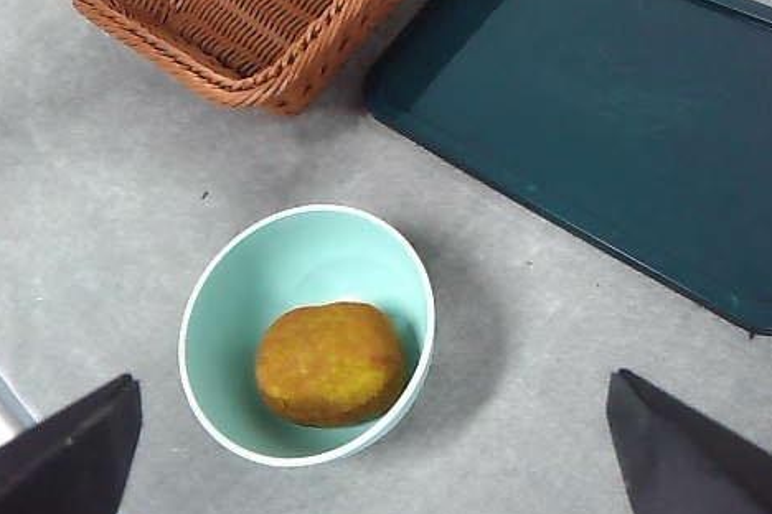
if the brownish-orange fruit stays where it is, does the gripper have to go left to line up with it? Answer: Yes
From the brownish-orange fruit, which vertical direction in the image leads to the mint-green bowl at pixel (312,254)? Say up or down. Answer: Up
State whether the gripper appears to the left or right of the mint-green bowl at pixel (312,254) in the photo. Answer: Right
